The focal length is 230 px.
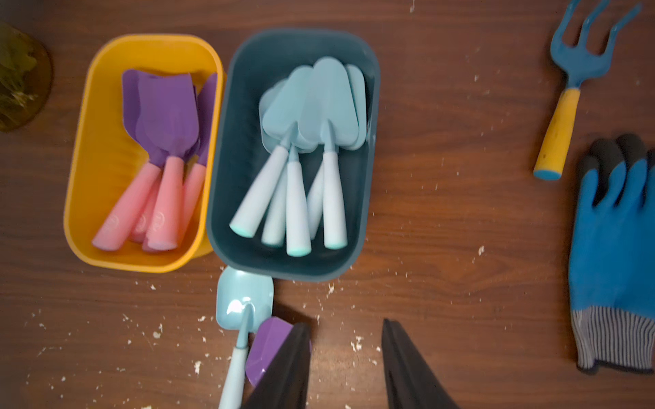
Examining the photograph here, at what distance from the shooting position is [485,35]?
30.8 centimetres

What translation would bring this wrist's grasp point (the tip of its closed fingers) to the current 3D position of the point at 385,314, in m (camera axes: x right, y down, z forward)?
(0.055, 0.074, 0.187)

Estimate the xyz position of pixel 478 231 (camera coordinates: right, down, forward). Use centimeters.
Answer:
(17.6, 3.0, 28.4)

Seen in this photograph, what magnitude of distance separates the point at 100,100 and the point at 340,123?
28.5 cm

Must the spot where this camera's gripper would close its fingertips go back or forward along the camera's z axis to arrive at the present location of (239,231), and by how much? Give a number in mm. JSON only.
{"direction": "forward", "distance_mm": 142}

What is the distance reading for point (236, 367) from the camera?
0.268 metres

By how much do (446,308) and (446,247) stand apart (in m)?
0.068

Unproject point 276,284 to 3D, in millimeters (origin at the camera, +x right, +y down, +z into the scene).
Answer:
(-76, 94, 294)

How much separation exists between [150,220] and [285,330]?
211 millimetres

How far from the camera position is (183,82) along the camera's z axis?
0.283 m

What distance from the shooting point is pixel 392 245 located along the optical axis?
290mm

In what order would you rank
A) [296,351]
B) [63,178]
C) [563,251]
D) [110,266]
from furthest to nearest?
[63,178] > [563,251] > [110,266] > [296,351]

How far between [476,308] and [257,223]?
27.2 cm

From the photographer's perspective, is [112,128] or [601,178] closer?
[601,178]

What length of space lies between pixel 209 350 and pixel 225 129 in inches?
10.02

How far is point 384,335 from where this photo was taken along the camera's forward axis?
81mm

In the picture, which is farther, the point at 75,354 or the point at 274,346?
the point at 75,354

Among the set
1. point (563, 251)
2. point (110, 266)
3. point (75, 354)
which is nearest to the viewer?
point (110, 266)

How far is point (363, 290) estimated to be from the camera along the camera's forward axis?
0.938 feet

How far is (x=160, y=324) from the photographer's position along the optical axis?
0.299 metres

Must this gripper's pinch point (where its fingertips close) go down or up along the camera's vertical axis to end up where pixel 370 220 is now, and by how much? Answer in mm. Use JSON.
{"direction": "up", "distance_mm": 33}

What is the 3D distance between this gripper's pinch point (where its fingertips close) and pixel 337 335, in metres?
0.212

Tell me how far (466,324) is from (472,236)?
0.322 feet

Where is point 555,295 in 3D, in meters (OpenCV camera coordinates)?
(0.259, 0.099, 0.271)

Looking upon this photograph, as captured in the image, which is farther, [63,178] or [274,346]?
[63,178]

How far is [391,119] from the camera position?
12.04 inches

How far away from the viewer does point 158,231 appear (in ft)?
0.791
